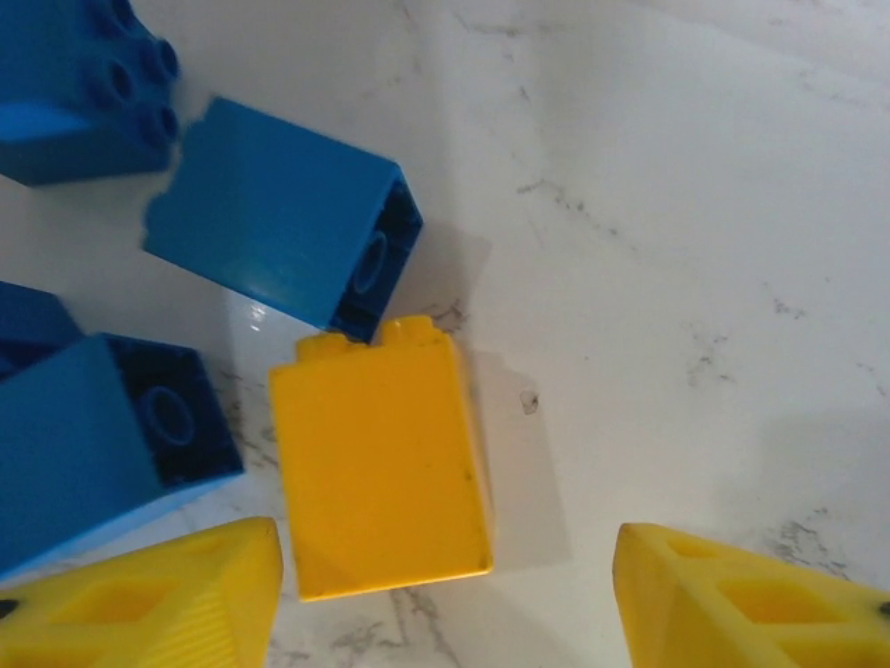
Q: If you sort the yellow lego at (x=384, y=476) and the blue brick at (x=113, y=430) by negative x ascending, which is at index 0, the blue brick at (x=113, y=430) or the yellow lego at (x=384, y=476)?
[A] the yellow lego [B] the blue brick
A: A
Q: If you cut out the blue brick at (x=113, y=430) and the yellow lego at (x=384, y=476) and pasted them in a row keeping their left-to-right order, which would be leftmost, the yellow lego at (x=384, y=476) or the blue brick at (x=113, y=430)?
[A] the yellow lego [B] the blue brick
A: B
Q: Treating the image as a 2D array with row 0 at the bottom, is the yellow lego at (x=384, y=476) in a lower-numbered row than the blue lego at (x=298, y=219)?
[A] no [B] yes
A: B
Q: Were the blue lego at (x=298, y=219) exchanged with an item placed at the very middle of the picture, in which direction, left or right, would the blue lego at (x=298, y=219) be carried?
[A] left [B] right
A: B
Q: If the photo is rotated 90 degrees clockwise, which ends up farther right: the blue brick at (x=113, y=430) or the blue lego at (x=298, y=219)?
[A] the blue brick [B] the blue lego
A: B
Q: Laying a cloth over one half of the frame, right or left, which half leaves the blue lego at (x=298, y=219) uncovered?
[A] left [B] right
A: B
